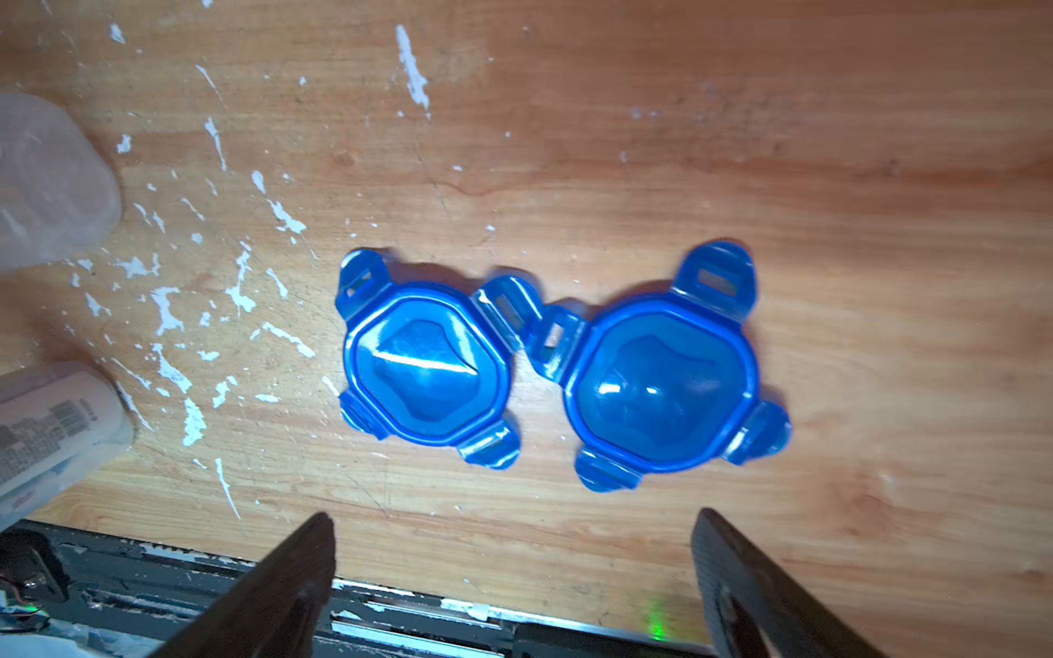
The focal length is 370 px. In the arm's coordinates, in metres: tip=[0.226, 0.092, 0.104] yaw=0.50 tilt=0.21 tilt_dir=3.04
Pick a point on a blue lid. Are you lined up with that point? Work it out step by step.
Blue lid: pixel (656, 375)
Where the gripper would land: (549, 369)
Error right in the picture ≈ 0.049 m
Error up in the picture ≈ 0.002 m
Picture right, in the arm's axes = (cos(yaw), sin(yaw)) = (cos(0.50), sin(0.50)) = (0.878, 0.479)
Picture up, in the arm's axes = (-sin(yaw), cos(yaw)) = (-0.479, 0.878)
Move = error right * picture right + error up * picture up = 0.049 * (0.878, 0.479) + 0.002 * (-0.479, 0.878) = (0.042, 0.025) m
Goal = tip + move = (0.226, 0.092) + (0.042, 0.025) = (0.268, 0.117) m
Length of the move = sqrt(0.042^2 + 0.025^2) = 0.049 m
Lined up (within 0.02 m)? 0.049 >= 0.02, so no
